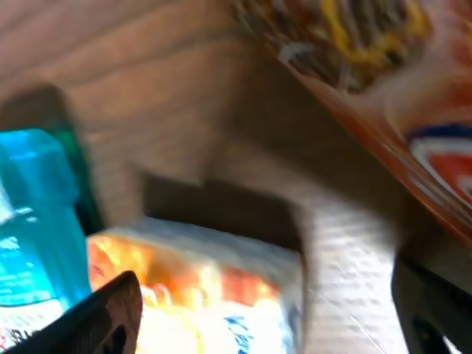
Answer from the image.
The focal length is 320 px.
Prompt: Along the direction of approach, how far does the bottle at (5, 227) lie ahead of the tips? Answer in mm. Roughly is fine. Answer in JSON.
Response: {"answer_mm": 32}

Prompt: What's the distance from the claw tips to the orange packet at (203, 284)? Answer in mm. Roughly is fine. Answer in JSON.
Response: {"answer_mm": 17}

Prompt: Give the horizontal offset in the image from the fingertips to the bottle at (5, 227). Answer in mm. Roughly is fine. Answer in JSON. Positive means left.
Response: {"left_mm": 100}

